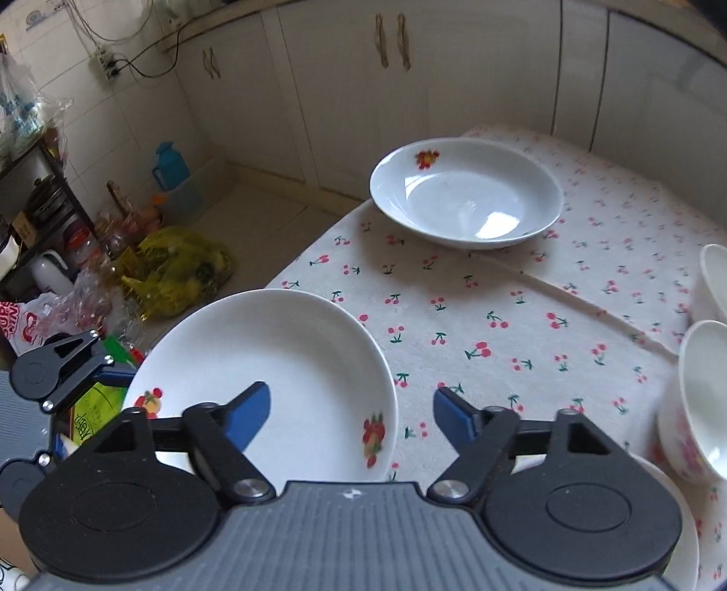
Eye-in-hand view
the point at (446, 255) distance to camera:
0.277 m.
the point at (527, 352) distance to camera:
0.210 m.
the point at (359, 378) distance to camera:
0.198 m.
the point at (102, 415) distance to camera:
0.475 m.
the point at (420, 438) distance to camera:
0.189 m.
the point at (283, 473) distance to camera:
0.183 m.
